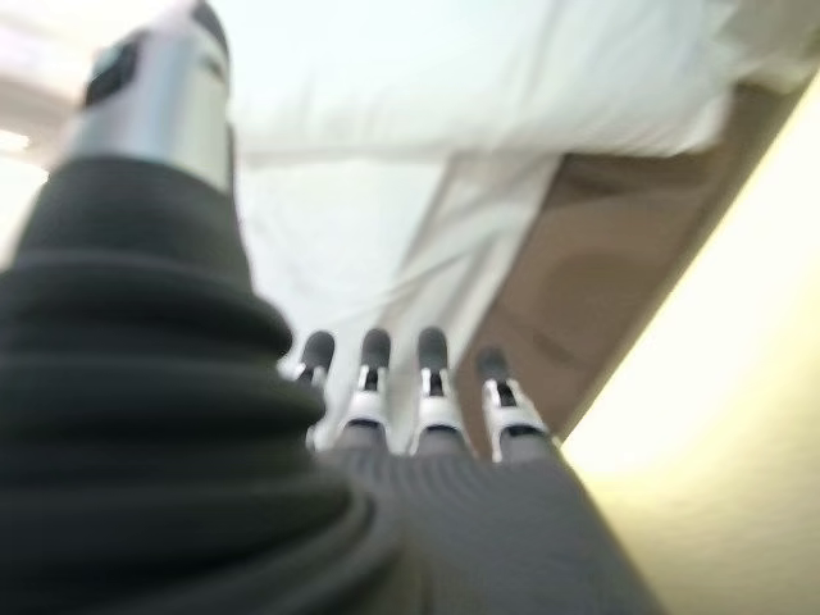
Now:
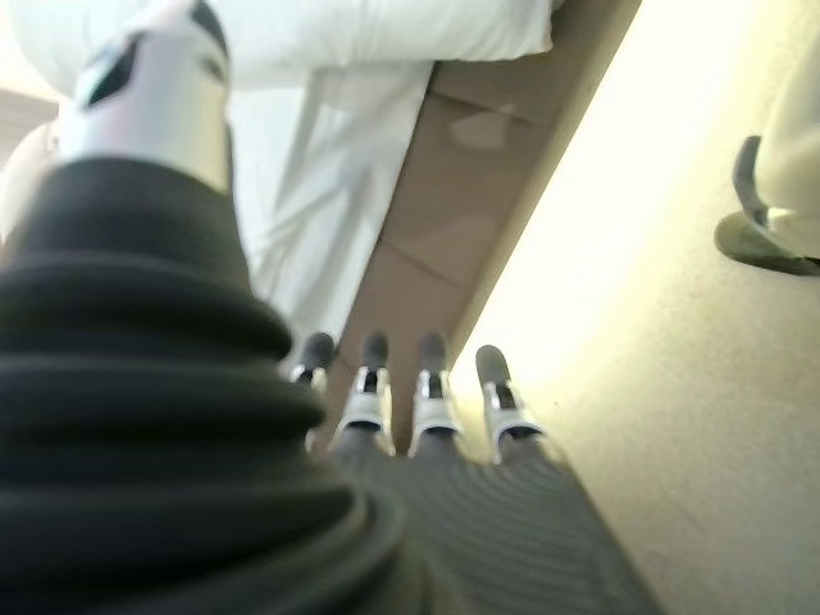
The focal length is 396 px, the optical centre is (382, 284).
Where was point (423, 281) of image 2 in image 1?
[539, 353]
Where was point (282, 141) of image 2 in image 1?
[416, 211]
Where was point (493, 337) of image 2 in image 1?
[606, 417]
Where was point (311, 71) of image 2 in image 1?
[451, 152]
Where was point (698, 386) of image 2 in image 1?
out of view
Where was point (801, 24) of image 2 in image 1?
out of view
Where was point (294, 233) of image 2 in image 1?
[413, 293]
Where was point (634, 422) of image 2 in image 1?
[773, 540]
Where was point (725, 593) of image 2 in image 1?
out of view
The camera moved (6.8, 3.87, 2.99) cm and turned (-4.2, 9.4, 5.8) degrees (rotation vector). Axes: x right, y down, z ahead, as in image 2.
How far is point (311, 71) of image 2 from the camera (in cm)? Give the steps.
Match in image 1: (451, 152)
Lens distortion: small
Corrected for the turn = (451, 152) rotated by (4.2, -9.4, -5.8) degrees = (371, 118)
Shift in x = 371 - 311 = 60 px
Pixels from centre = 371 - 382 = -11 px
Depth = (focal length * move right - pixels from centre * move ahead) / shift = (396 * 6.8 - (-11) * 2.99) / 60 = (2692.8 - (-32.89)) / 60 = 2725.69 / 60 = 45.4 cm
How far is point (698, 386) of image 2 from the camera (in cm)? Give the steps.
Match in image 1: out of view, so can't triangulate
Depth by eye: about 51.8 cm
